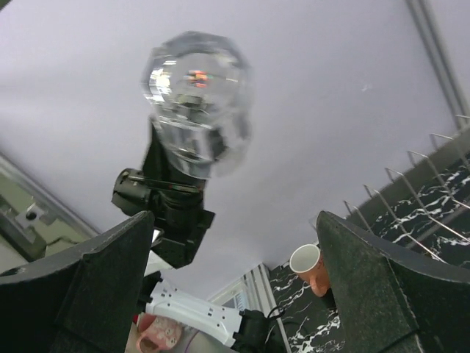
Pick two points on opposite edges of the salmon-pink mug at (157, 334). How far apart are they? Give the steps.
Real size ≈ 12.6 cm
Endpoints: (139, 333), (180, 336)
Size in the image = √((180 - 139)² + (336 - 333)²) = 41 px
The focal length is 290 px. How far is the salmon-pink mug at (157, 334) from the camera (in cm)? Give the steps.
Distance = focal length × real size / size in the image = 290 × 12.6 / 41 = 89.1 cm
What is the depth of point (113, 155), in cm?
74.8
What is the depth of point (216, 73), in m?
0.175
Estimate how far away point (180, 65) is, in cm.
17.6
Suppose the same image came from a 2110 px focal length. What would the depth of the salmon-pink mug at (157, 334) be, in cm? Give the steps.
Distance = focal length × real size / size in the image = 2110 × 12.6 / 41 = 648.4 cm
